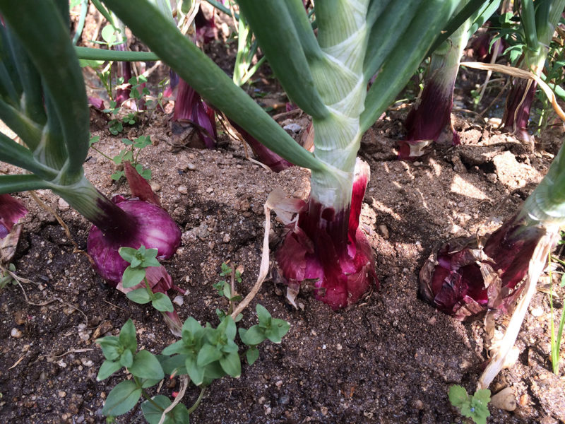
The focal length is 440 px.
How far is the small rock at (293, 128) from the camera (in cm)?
44.8
